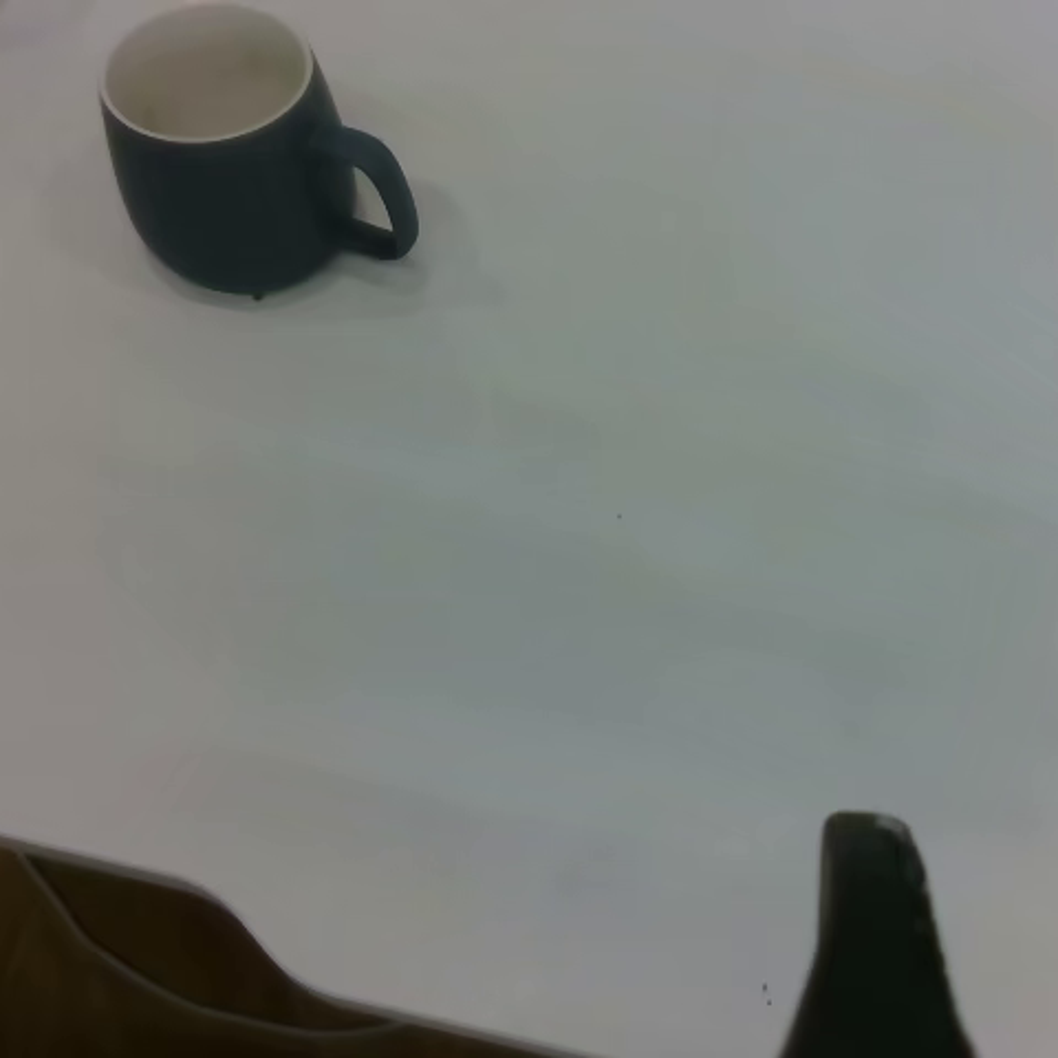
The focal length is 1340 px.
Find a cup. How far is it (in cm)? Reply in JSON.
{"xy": [232, 148], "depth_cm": 49.9}
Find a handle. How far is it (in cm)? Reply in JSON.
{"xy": [364, 153], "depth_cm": 52.8}
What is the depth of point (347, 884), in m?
0.46
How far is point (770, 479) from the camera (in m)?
0.54
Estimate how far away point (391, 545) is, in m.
0.52
